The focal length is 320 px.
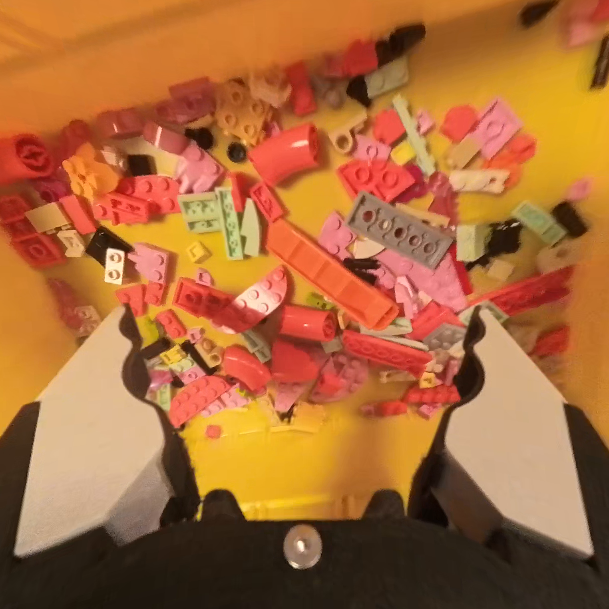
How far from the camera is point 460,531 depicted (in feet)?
0.208

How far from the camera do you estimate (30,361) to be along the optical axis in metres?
0.153

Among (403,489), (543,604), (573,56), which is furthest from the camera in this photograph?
(403,489)

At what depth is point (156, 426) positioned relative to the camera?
7.2 centimetres

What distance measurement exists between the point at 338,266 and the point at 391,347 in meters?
0.051

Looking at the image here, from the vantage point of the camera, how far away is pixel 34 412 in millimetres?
75

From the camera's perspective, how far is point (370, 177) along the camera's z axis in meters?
0.141

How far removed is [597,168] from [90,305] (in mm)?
246

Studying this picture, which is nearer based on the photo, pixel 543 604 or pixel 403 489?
pixel 543 604

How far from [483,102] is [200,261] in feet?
0.452

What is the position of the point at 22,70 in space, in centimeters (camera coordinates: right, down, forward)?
(-7.7, -6.3, 9.4)

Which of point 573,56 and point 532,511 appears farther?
point 573,56

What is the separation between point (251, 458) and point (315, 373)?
2.73 inches

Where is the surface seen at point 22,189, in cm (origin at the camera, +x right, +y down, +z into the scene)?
(-12.7, -5.0, 15.0)

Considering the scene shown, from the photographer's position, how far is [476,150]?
13.4 centimetres

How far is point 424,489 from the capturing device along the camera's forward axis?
0.142 m

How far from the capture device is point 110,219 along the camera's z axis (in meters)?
0.152

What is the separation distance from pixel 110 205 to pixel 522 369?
0.168m

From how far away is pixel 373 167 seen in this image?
0.138 metres

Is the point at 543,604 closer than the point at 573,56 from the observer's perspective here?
Yes

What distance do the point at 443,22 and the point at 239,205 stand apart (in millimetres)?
99

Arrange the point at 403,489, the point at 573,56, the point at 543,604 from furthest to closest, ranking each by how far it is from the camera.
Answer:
the point at 403,489, the point at 573,56, the point at 543,604

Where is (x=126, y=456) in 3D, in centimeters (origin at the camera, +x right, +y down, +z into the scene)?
(-3.7, 3.2, 6.5)
